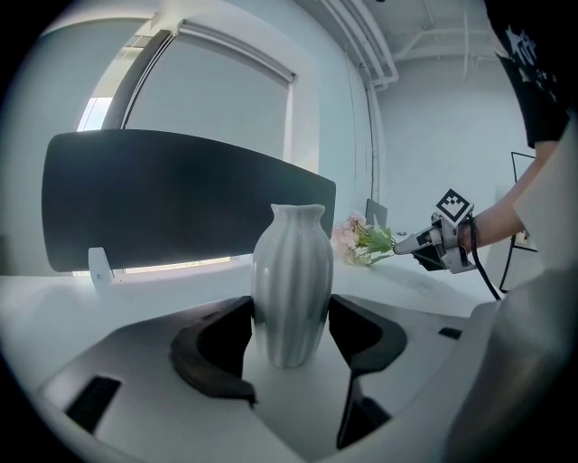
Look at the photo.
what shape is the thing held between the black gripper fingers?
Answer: it's tall and rounded, with a narrower neck and a slightly flared rim.
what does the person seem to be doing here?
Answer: arranging flowers
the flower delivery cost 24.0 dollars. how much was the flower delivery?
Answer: 24.0 dollars
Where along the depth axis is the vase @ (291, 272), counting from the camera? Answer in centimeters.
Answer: 6.7 centimeters
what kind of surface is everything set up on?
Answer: it's all on a plain white tabletop.
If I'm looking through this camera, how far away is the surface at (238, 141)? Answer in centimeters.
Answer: 48.2 centimeters
